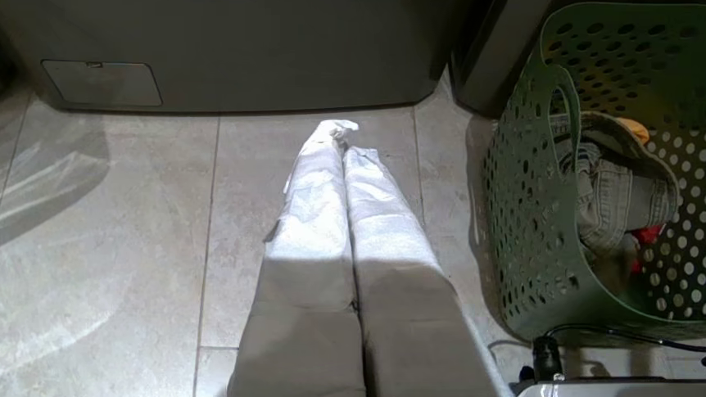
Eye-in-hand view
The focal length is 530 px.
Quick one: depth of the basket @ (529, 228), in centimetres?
about 64.7 cm
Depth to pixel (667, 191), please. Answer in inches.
about 27.7 in
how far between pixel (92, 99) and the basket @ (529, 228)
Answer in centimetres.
about 67.1 cm
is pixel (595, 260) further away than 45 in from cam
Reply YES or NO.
NO
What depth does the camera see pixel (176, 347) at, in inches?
about 28.4 in
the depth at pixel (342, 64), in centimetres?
about 79.5 cm
